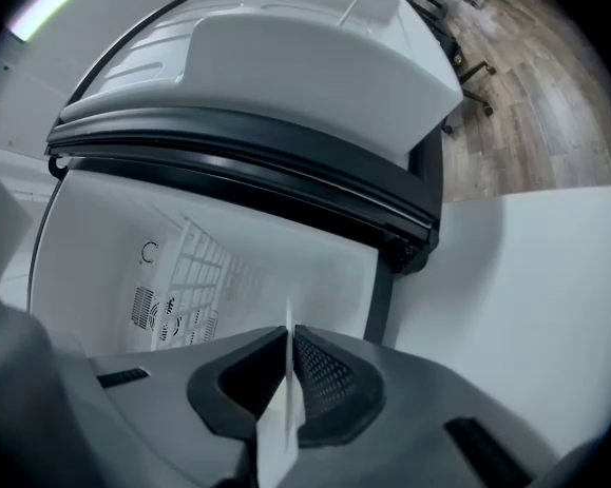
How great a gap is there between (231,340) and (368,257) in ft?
0.385

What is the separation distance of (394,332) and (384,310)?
42mm

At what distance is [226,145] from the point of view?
71mm

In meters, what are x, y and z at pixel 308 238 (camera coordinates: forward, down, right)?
(0.125, -0.004, 0.003)

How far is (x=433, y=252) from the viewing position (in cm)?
12.4

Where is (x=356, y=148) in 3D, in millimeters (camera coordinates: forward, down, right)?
(80, -53, 29)

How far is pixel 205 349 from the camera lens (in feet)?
0.198

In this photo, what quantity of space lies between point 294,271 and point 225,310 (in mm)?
158

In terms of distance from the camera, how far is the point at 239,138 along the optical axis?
0.229 feet

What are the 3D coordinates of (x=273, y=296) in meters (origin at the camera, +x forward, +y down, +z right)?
(0.298, 0.104, -0.062)

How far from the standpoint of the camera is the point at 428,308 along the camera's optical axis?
0.111 meters

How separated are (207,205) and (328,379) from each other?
13.9 cm

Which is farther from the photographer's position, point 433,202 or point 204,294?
point 204,294

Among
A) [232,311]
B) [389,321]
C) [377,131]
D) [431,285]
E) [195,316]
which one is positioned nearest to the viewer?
[377,131]

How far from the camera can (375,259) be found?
12.9 centimetres

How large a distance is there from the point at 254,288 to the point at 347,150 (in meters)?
0.283

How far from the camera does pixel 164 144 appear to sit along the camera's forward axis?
6.7 centimetres

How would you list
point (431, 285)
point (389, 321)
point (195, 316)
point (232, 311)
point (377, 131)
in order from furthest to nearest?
point (232, 311) → point (195, 316) → point (389, 321) → point (431, 285) → point (377, 131)

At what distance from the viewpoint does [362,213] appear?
9.6 cm

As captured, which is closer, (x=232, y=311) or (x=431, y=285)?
(x=431, y=285)

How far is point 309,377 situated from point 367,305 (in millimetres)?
70

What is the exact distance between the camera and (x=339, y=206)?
94 millimetres

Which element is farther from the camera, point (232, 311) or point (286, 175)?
point (232, 311)
